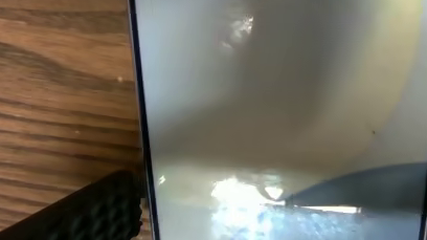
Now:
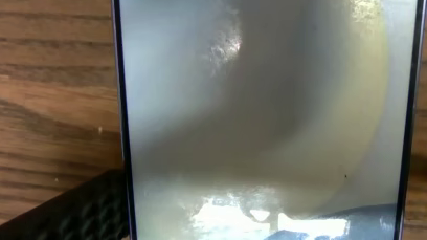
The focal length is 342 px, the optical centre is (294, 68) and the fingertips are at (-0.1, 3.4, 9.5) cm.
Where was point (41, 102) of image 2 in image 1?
[59, 50]
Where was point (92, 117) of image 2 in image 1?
[111, 67]
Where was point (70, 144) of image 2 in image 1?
[90, 95]
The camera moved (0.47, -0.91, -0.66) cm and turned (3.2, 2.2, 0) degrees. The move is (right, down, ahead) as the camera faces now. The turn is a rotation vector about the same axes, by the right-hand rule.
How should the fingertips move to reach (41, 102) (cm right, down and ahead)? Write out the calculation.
Same point in image 1: (59, 50)
Lens distortion: small
Corrected for the turn = (59, 50) rotated by (-3.2, -2.2, 0) degrees = (39, 69)
Parallax in y = 69 - 102 = -33 px
Pixels from centre = 69 - 68 = 1 px
Depth = (focal length * move down - pixels from centre * move ahead) / parallax = (342 * (-0.91) - 1 * (-0.66)) / (-33) = (-311.22 - (-0.66)) / (-33) = -310.56 / (-33) = 9.4 cm
Right of the camera = (x - centre x) * depth / focal length = (41 - 294) * 9.4 / 342 = -7.0 cm
Down from the camera = (y - centre y) * depth / focal length = (102 - 68) * 9.4 / 342 = 0.9 cm
From the fingertips = (right, down, depth) - fingertips = (-7.0, 0.9, 9.4) - (-0.1, 3.4, 9.5) = (-6.9, -2.5, -0.1) cm
Between the fingers? no
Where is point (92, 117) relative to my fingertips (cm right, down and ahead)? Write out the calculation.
Same point in image 1: (111, 67)
Lens distortion: small
Corrected for the turn = (111, 67) rotated by (-3.2, -2.2, 0) degrees = (93, 86)
Parallax in y = 86 - 117 = -31 px
Pixels from centre = 86 - 68 = 18 px
Depth = (focal length * move down - pixels from centre * move ahead) / parallax = (342 * (-0.91) - 18 * (-0.66)) / (-31) = (-311.22 - (-11.88)) / (-31) = -299.34 / (-31) = 9.7 cm
Right of the camera = (x - centre x) * depth / focal length = (92 - 294) * 9.7 / 342 = -5.7 cm
Down from the camera = (y - centre y) * depth / focal length = (117 - 68) * 9.7 / 342 = 1.4 cm
From the fingertips = (right, down, depth) - fingertips = (-5.7, 1.4, 9.7) - (-0.1, 3.4, 9.5) = (-5.6, -2.0, 0.2) cm
Between the fingers? no
